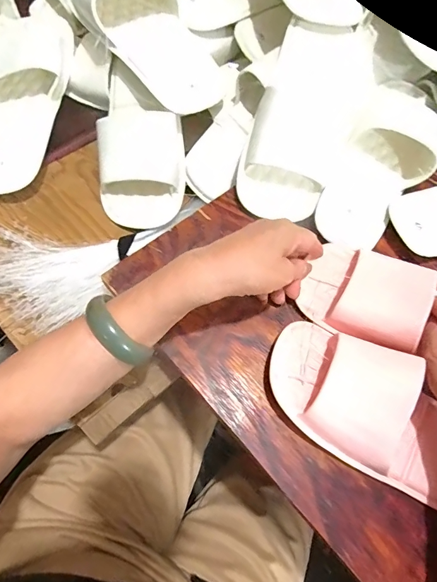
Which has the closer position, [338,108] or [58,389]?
[58,389]

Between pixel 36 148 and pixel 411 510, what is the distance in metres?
0.530

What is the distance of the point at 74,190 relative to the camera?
464 mm

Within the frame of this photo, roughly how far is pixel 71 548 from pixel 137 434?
0.134m

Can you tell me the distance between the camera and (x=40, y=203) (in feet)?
1.484

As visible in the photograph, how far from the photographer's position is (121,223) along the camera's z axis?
0.447 meters

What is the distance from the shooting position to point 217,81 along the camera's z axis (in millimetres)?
476

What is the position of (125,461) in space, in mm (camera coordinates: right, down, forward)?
(-110, 202, 450)

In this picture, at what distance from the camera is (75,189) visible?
1.526 feet

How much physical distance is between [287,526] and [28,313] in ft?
1.273

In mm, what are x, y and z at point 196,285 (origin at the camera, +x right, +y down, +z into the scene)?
(-17, -4, 283)

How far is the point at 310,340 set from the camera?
35.3cm

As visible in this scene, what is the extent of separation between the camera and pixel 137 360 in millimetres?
308

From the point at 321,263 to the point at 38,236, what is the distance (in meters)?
0.306

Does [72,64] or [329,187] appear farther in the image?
[72,64]

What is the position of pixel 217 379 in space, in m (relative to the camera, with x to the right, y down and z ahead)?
(-0.001, 0.079, 0.343)

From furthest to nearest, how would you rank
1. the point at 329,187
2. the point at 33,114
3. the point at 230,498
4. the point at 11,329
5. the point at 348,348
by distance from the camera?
the point at 230,498, the point at 33,114, the point at 329,187, the point at 11,329, the point at 348,348

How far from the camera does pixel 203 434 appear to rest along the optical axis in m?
0.527

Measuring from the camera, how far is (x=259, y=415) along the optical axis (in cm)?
33.7

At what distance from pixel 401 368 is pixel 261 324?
0.127m

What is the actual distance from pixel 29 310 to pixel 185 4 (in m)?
0.425

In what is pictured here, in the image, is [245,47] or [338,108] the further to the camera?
[245,47]

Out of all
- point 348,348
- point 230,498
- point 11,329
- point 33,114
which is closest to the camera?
point 348,348
